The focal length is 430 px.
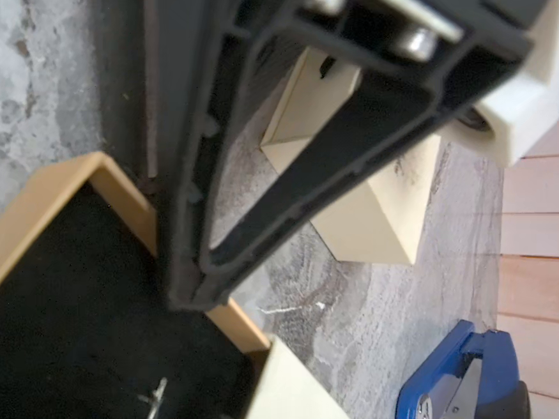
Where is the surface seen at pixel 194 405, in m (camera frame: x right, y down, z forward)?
(-0.024, 0.049, 0.113)

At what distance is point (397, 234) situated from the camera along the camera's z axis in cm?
19.0

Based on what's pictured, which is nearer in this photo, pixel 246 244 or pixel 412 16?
pixel 412 16

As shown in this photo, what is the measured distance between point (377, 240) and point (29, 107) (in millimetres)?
147

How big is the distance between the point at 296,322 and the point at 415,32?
13.7 cm

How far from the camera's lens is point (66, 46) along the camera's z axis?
0.104 m

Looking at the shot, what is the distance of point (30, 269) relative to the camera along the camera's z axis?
8.2 cm

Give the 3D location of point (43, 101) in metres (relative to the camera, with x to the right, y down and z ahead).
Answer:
(-0.060, -0.026, 0.098)

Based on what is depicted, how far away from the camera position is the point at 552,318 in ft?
1.732

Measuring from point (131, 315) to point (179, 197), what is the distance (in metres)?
0.041

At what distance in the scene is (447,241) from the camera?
0.378m

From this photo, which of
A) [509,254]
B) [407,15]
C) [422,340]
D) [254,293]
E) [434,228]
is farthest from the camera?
[509,254]

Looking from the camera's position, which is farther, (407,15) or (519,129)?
(519,129)

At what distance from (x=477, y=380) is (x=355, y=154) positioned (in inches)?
10.84

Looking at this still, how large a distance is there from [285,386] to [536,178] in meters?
0.557

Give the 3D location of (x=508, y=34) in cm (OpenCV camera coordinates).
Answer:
(3.7, -2.8, 8.3)

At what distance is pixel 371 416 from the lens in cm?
25.0

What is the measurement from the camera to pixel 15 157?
0.092m

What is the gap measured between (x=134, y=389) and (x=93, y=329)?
0.019 metres

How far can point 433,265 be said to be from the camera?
0.346 metres

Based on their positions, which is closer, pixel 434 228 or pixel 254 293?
pixel 254 293

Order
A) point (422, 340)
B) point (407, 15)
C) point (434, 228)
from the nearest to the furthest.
1. point (407, 15)
2. point (422, 340)
3. point (434, 228)

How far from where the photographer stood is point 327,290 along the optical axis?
21.4 cm
